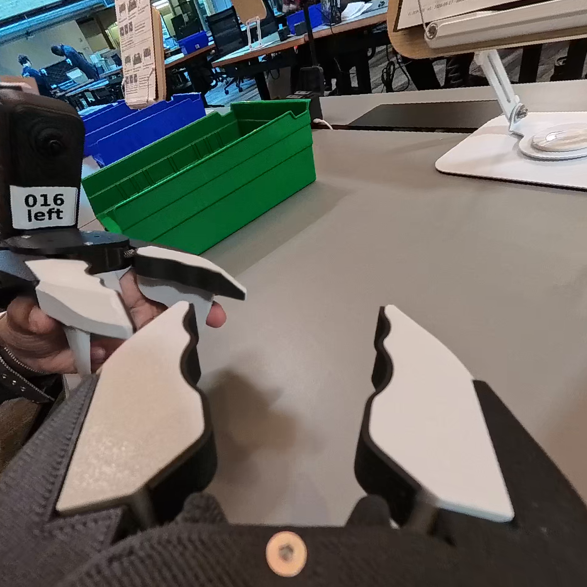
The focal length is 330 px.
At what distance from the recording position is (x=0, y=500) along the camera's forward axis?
0.056m

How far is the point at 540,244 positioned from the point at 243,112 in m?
0.485

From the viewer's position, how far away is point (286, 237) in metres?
0.417

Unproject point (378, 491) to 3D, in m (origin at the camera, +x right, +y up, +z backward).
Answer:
(0.019, -0.044, -0.070)

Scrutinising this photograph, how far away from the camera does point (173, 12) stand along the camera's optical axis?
537.1 cm

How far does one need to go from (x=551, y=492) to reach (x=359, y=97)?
0.871 m

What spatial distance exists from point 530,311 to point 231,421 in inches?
9.03

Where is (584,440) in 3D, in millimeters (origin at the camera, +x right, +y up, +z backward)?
(152, -78, -171)

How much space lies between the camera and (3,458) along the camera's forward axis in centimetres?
120.3

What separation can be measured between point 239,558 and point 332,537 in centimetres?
1.5

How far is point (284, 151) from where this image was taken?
1.501 feet

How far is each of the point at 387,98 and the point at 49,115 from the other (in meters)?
0.676

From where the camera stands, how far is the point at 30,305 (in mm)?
198

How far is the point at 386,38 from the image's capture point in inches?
75.90

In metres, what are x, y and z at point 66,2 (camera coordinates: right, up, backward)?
(-3.341, 4.227, -5.286)

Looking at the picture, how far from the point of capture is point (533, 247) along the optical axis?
0.288 metres

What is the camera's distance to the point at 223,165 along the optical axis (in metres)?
0.411

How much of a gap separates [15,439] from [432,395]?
1.730 metres
